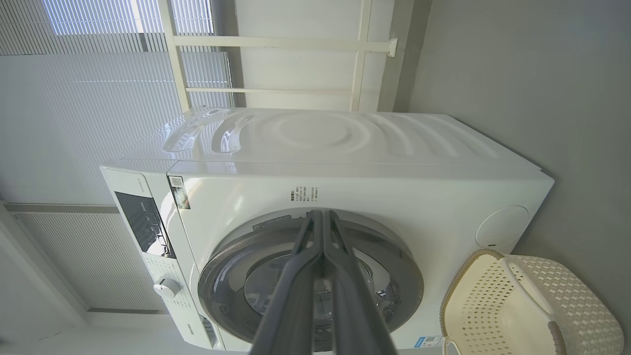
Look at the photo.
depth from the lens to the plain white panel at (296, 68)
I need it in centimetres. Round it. 103
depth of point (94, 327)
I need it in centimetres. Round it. 177
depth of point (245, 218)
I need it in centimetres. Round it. 42
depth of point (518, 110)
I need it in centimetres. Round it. 49
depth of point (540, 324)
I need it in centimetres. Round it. 45
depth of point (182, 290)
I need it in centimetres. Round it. 52
